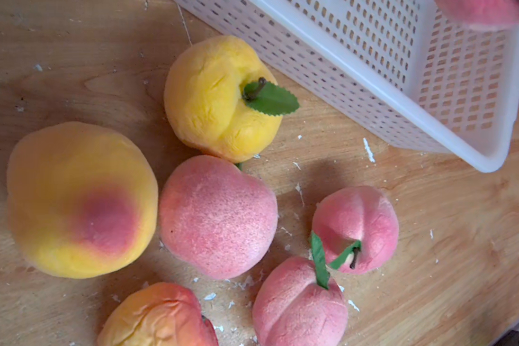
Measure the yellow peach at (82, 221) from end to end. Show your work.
True size ≈ 7.5 cm
Opposite edges: (82, 123), (82, 277)
Size in pixels = 277 - 123 = 154 px
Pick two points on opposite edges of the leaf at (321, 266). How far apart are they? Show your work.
True size ≈ 4.2 cm
Opposite edges: (315, 233), (325, 289)
Size in pixels = √((325 - 315)² + (289 - 233)²) = 57 px
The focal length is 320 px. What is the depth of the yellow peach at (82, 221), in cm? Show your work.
Depth = focal length · true size / size in pixels = 320 · 7.5 / 154 = 15.6 cm
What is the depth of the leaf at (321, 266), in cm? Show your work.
Depth = focal length · true size / size in pixels = 320 · 4.2 / 57 = 23.6 cm
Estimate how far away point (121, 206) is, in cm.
16.4
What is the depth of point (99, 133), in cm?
16.7
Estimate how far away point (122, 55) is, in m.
0.229
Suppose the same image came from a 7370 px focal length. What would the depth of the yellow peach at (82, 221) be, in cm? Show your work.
Depth = focal length · true size / size in pixels = 7370 · 7.5 / 154 = 358.9 cm
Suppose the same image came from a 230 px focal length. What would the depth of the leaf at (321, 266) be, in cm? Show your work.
Depth = focal length · true size / size in pixels = 230 · 4.2 / 57 = 16.9 cm
